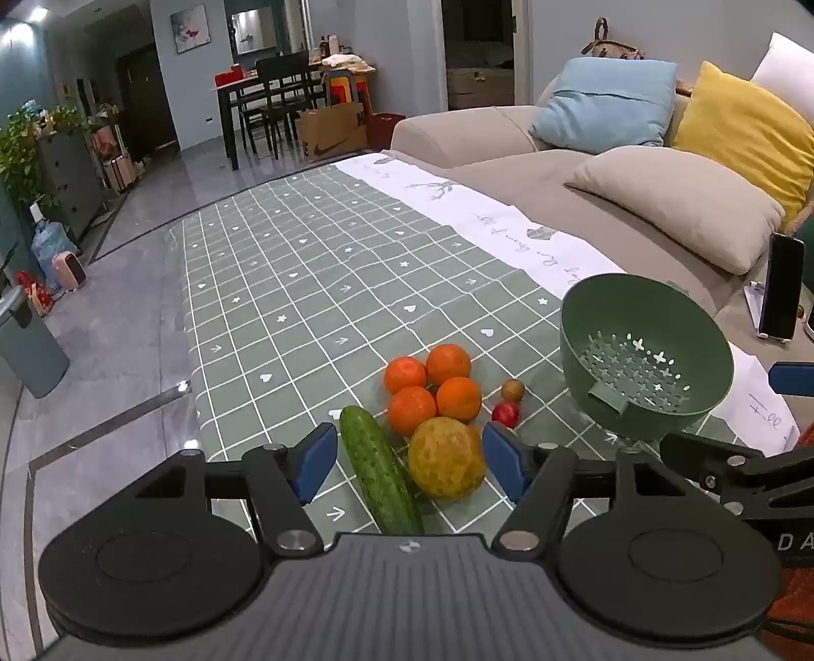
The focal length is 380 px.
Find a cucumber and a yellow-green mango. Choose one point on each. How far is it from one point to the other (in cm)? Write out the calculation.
Cucumber: at (379, 473), depth ≈ 28.9 cm
Yellow-green mango: at (446, 458), depth ≈ 27.1 cm
Gap in the image plane ≈ 5.5 cm
Depth gap = 28.9 - 27.1 = 1.8 cm
Straight-line distance = √(gap in the image plane² + depth gap²) = √(5.5² + 1.8²) = 5.8 cm
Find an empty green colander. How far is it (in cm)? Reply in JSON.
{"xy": [646, 361], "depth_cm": 38.9}
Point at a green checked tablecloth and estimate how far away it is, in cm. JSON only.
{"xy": [306, 285], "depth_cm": 54.9}
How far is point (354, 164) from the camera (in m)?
0.976
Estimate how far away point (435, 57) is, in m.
2.058
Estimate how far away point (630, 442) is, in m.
0.318
